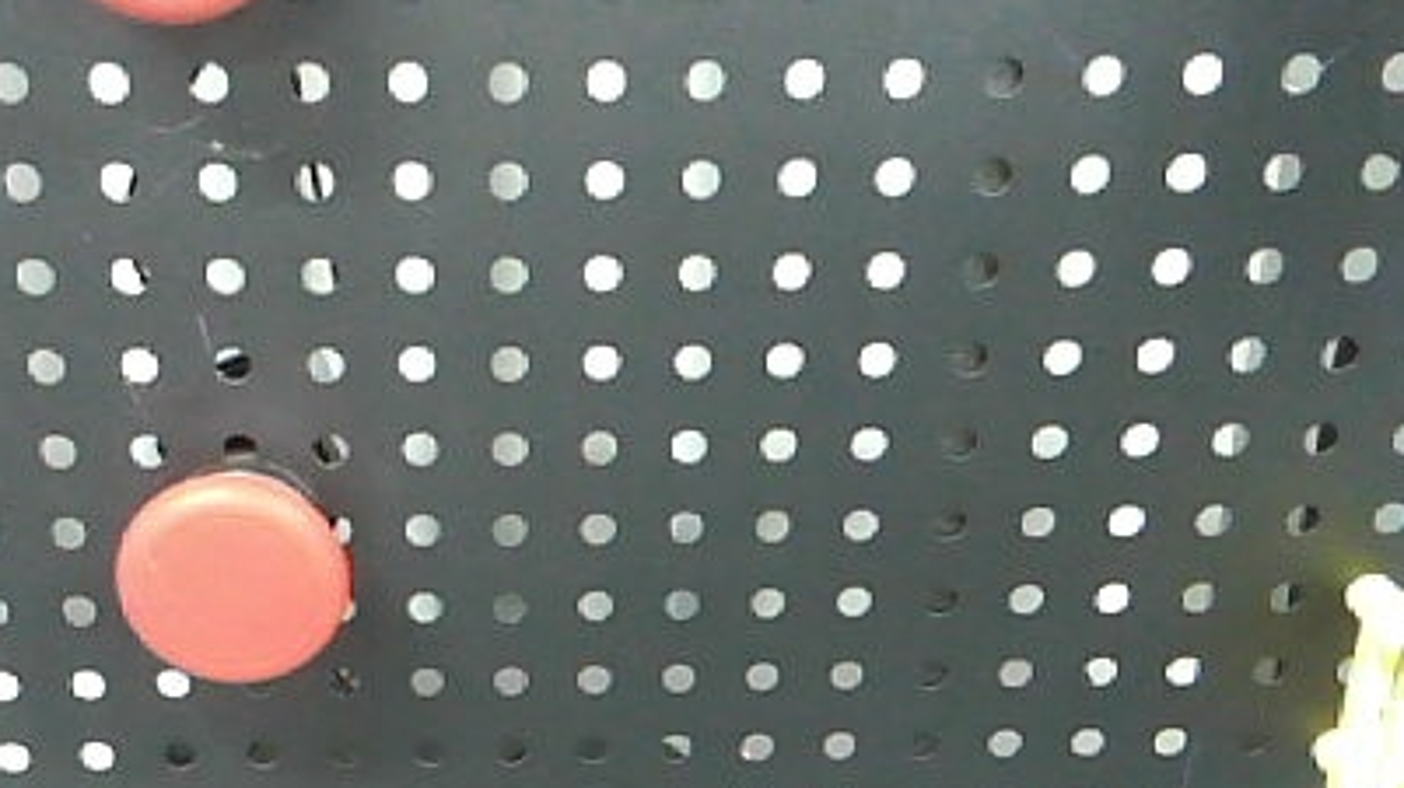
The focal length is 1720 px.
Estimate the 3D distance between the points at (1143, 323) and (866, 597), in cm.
6.7
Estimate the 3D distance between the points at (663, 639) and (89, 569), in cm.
10.5
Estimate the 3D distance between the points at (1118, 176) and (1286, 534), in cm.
7.8
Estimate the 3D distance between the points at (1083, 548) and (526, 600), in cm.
10.2
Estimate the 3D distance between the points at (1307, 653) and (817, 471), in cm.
10.4
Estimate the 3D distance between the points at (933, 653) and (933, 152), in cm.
9.3
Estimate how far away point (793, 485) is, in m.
0.306
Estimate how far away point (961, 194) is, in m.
0.284
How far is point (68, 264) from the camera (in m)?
0.285
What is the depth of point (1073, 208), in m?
0.285
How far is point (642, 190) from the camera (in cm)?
28.3
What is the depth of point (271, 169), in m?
0.280
